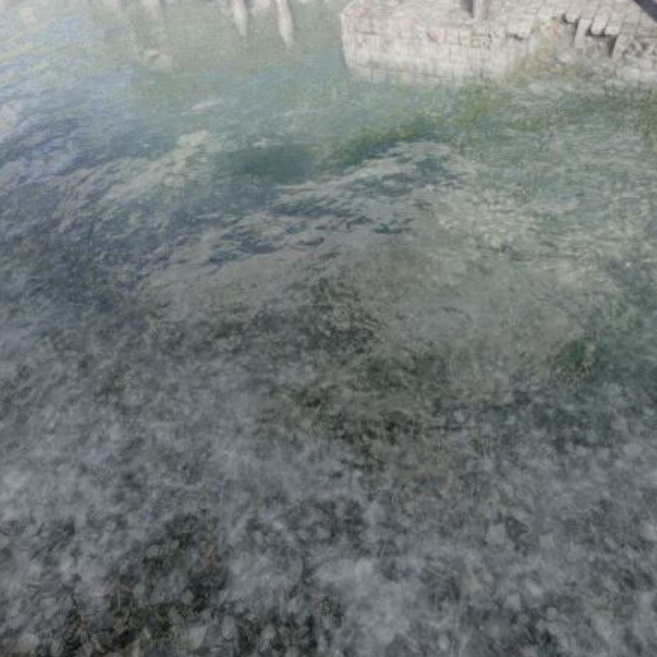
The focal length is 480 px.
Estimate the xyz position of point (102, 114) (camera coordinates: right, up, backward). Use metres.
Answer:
(-6.89, 6.62, -15.03)

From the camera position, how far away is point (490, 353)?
7630 mm

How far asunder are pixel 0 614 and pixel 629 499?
7.83m

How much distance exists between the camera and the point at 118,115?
48.6ft

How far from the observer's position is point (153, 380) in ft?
27.6

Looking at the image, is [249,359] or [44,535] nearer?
[44,535]

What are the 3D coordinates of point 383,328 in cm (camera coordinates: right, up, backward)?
(99, 2, -825)

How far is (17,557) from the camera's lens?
6.68 m

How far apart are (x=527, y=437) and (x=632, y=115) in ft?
27.2

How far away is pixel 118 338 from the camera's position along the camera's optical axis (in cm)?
915

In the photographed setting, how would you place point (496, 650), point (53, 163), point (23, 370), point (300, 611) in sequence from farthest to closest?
point (53, 163)
point (23, 370)
point (300, 611)
point (496, 650)

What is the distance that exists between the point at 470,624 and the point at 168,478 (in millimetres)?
4412

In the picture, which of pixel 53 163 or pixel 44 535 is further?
pixel 53 163

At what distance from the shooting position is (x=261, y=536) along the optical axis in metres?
6.44

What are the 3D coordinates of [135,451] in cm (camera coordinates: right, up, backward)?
(-287, -183, -759)

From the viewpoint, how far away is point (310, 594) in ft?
19.4

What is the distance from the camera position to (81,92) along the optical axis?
16.2 meters

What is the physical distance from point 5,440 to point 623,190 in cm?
1203

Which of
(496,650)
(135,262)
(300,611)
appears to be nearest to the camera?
(496,650)

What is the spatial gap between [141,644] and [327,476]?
2776 millimetres

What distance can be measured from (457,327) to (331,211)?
4.09 meters

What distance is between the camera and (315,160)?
460 inches

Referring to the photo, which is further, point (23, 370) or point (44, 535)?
point (23, 370)
